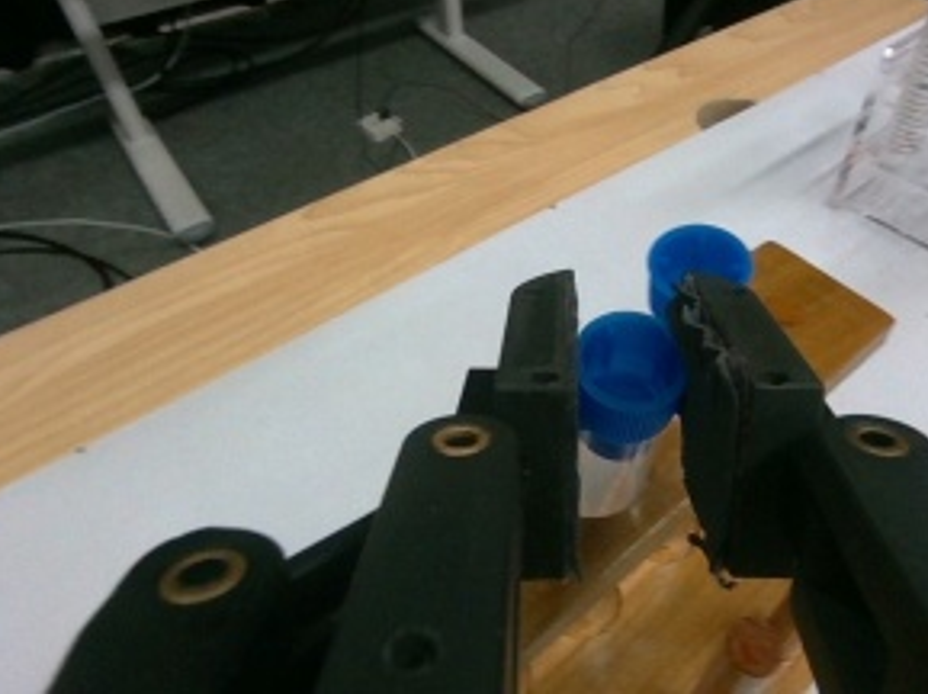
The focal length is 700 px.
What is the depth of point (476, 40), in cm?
177.2
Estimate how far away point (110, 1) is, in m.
1.283
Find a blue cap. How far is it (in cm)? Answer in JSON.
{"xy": [630, 355], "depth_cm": 9.0}
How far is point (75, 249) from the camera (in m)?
1.219
